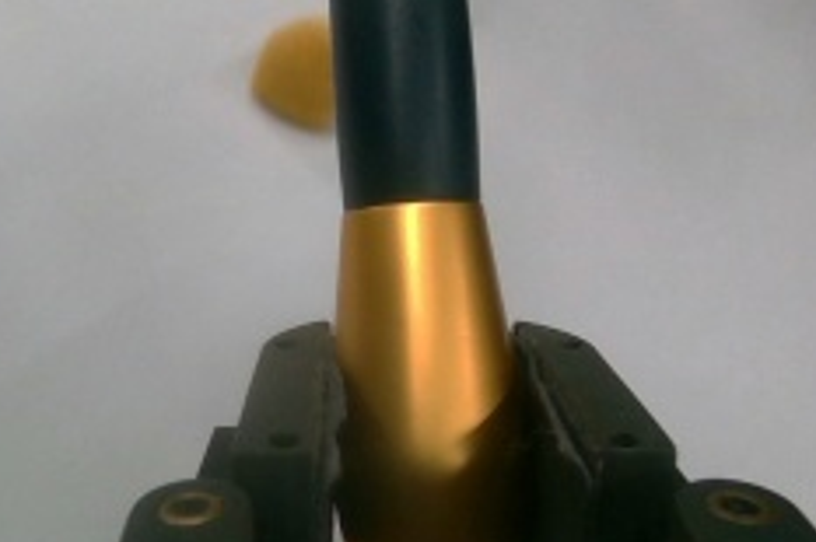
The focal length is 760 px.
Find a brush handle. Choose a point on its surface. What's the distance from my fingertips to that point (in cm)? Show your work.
Where the fingertips would meet: pixel (416, 390), depth ≈ 11.4 cm
Brush handle: pixel (397, 1), depth ≈ 7.1 cm
Ahead = object depth - fingertip depth = 7.1 - 11.4 = -4.3 cm
Right of the fingertips ≈ -0.5 cm
Down from the fingertips ≈ -3.9 cm
Distance = sqrt(ahead^2 + right^2 + down^2) = sqrt((-4.3)^2 + (-0.5)^2 + (-3.9)^2) = 5.8 cm
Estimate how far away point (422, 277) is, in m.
0.073
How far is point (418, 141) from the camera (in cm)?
7.2
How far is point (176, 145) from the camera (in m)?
0.216
